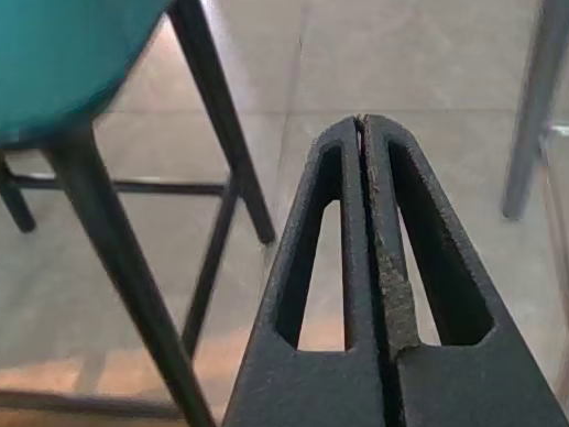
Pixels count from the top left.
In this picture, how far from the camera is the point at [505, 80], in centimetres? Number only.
129.9
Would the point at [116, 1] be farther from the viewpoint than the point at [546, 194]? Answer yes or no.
no
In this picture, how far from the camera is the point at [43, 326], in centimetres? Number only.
102.6
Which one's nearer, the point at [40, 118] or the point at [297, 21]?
point at [40, 118]
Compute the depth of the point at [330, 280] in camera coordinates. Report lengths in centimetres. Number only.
106.4
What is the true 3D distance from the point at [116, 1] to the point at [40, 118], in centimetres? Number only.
9.5
